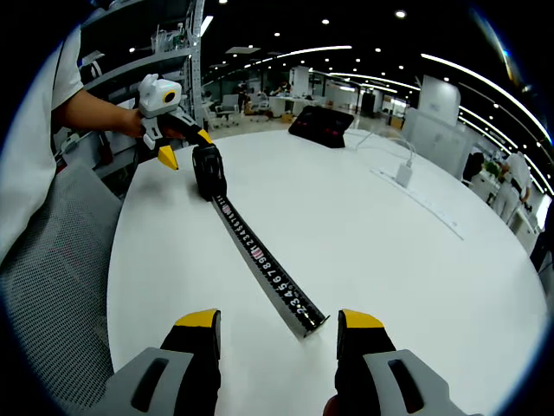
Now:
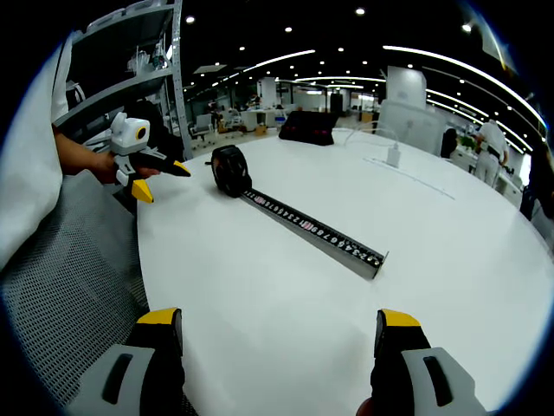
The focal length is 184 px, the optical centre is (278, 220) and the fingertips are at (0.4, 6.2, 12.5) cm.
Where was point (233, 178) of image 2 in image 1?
[208, 180]
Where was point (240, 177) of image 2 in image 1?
[216, 179]
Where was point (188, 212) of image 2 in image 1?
[161, 209]
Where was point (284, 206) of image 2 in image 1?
[244, 224]
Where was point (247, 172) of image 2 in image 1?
[222, 175]
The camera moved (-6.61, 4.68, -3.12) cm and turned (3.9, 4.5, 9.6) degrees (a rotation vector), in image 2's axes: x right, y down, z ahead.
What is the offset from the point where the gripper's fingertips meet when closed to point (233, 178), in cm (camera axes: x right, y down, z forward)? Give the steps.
In image 1: (208, 180)
Lens distortion: too large to triangulate
Estimated depth: about 29.7 cm
Right of the camera: about -7.6 cm
Down from the camera: about -7.0 cm
Offset = (right, down, depth) - fingertips = (-7.6, -7.0, 29.7) - (0.4, 6.2, 12.5) = (-8.0, -13.2, 17.2) cm
Between the fingers? no
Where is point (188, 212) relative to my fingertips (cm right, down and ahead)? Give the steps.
In image 1: (161, 209)
Lens distortion: too large to triangulate
Estimated depth: about 28.6 cm
Right of the camera: about -15.4 cm
Down from the camera: about -1.3 cm
Offset = (right, down, depth) - fingertips = (-15.4, -1.3, 28.6) - (0.4, 6.2, 12.5) = (-15.8, -7.5, 16.1) cm
Between the fingers? no
